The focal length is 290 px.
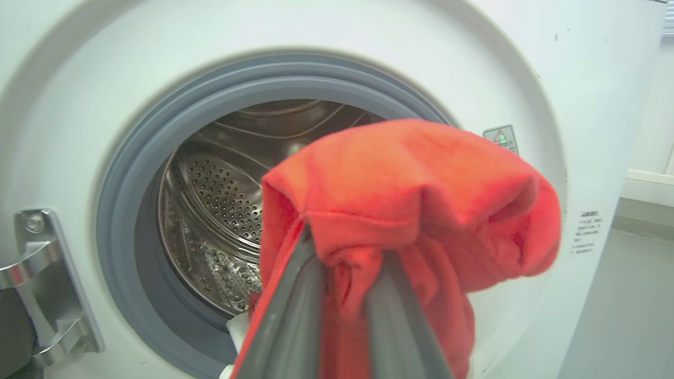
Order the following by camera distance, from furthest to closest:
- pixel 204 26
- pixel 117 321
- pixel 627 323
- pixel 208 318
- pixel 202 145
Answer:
pixel 627 323
pixel 202 145
pixel 208 318
pixel 117 321
pixel 204 26

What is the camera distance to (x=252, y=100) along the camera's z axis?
8.52 inches

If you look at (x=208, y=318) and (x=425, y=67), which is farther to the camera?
(x=208, y=318)

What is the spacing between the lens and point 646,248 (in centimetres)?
105.8

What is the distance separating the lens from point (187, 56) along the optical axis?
0.661ft

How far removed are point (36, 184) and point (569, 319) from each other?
523mm

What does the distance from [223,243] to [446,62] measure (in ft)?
2.003

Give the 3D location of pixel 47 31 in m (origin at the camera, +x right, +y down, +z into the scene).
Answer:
(-0.179, -0.098, 0.174)

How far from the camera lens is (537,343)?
322 mm

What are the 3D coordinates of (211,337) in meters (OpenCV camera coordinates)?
(-0.138, 0.162, 0.327)

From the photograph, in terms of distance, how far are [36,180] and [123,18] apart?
140mm

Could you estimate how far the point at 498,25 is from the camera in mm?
198

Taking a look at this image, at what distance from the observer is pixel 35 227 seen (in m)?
0.226

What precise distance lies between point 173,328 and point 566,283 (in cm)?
40.0

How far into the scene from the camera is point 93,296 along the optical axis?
10.15 inches

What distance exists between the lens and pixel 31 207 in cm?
22.5

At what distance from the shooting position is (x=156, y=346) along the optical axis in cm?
28.1

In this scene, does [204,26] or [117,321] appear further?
[117,321]

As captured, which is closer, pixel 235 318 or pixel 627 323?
pixel 235 318

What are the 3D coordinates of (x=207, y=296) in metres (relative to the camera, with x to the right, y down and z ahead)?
(-0.165, 0.137, 0.381)

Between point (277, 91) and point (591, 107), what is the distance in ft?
0.848

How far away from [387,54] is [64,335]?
348mm

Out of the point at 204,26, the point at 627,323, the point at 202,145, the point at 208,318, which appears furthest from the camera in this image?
the point at 627,323
